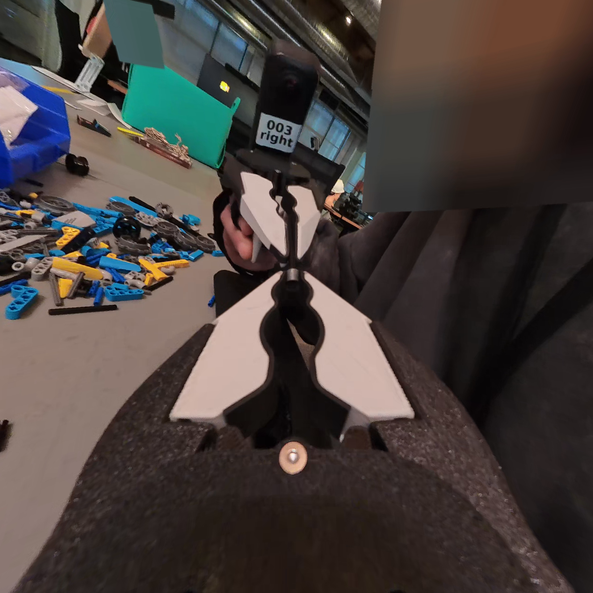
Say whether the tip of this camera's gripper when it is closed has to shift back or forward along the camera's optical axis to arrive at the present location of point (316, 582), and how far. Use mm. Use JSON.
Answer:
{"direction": "back", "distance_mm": 115}

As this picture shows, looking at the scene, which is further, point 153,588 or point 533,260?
point 533,260

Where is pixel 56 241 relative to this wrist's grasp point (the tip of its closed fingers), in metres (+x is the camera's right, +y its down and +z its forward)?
(-0.260, -0.046, 0.116)

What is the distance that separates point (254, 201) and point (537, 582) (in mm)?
190

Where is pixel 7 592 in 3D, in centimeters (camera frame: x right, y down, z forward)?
(-11.7, 12.0, 10.1)

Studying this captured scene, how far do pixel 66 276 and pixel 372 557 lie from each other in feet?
1.014

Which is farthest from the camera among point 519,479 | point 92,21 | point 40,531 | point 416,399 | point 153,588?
point 92,21

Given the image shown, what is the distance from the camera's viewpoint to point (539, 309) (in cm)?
17.2

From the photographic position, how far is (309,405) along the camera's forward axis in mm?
237

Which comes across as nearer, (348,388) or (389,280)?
(348,388)

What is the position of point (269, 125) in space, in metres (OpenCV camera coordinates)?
(-0.025, -0.159, 0.230)

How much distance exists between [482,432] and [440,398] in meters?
0.156

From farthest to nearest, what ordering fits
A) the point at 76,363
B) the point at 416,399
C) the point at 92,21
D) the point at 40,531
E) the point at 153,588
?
1. the point at 92,21
2. the point at 76,363
3. the point at 40,531
4. the point at 416,399
5. the point at 153,588

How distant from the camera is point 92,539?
41 mm

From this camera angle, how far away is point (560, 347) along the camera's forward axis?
0.154 metres

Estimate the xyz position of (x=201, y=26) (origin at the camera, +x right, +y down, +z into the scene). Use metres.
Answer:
(-1.788, -5.097, 4.700)

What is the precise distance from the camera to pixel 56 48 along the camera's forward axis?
4070mm

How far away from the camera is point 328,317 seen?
0.097 meters

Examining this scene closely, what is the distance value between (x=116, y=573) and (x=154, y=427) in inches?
1.02

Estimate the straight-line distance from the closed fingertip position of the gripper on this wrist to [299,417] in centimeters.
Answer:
13.9

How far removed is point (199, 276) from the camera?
36.0 cm

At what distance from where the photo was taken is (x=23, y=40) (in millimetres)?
3830

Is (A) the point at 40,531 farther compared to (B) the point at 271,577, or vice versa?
(A) the point at 40,531

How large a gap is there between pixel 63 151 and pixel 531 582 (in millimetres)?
597

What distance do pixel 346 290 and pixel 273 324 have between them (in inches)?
10.81

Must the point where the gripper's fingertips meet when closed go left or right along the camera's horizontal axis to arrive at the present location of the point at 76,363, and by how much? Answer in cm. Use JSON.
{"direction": "left", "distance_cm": 16.2}

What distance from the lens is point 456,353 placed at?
205mm
